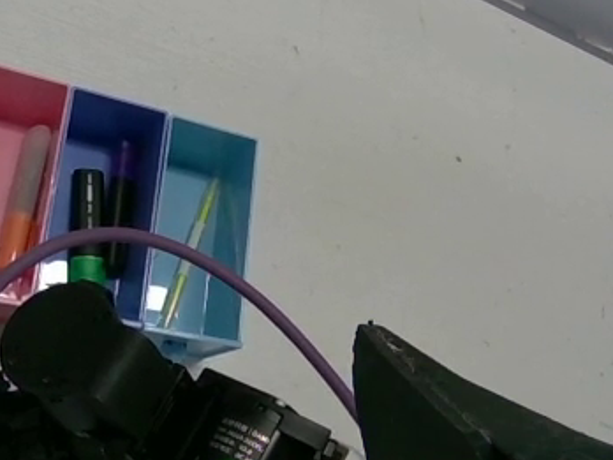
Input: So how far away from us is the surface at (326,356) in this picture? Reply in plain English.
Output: I'd estimate 60.5 cm.
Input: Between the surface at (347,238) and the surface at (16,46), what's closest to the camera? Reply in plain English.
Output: Should be the surface at (16,46).
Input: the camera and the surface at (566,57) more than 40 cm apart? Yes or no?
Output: Yes
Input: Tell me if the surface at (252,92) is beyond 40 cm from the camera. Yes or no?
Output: Yes
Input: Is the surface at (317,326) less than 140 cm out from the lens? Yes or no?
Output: Yes
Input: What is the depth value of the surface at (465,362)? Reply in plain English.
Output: 67.9 cm, roughly.
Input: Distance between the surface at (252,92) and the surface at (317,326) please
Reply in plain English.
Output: It's about 22.3 cm.
